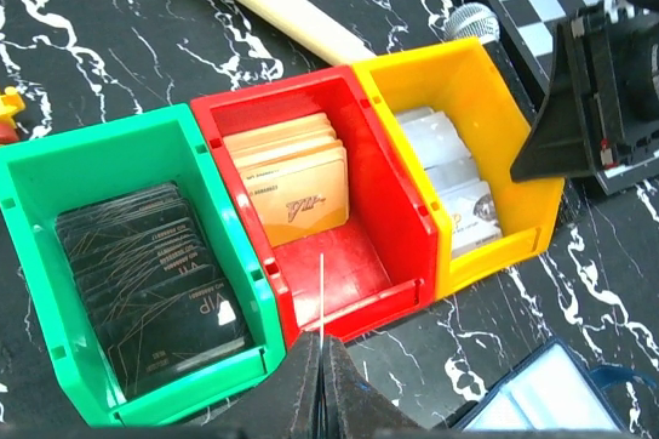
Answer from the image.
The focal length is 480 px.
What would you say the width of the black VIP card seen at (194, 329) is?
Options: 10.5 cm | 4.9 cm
4.9 cm
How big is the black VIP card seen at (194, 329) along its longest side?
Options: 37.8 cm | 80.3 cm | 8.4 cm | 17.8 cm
8.4 cm
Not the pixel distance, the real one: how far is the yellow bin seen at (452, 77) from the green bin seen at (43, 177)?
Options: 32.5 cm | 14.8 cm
32.5 cm
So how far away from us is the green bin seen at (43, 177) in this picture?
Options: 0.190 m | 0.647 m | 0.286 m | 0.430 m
0.286 m
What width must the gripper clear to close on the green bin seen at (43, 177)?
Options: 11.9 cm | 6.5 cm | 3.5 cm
11.9 cm
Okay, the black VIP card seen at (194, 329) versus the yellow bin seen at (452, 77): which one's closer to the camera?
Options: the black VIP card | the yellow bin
the black VIP card
